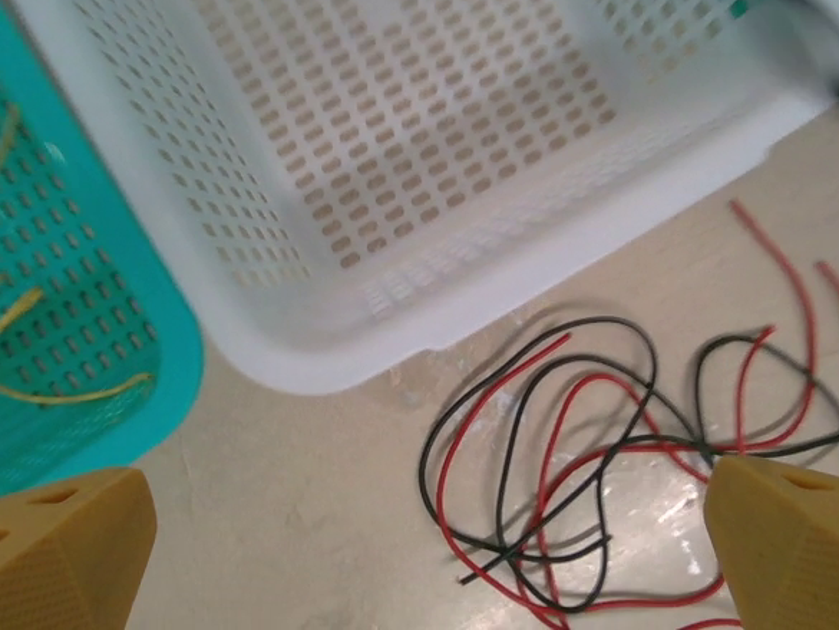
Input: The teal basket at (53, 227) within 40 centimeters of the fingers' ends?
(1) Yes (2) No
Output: 1
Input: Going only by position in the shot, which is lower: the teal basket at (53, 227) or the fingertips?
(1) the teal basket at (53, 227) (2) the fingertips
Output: 2
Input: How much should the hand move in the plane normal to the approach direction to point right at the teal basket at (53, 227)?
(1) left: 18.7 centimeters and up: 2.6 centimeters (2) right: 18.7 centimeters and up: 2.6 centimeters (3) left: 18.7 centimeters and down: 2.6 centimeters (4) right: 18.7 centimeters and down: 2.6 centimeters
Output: 3
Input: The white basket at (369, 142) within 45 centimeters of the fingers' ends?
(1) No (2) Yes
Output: 2
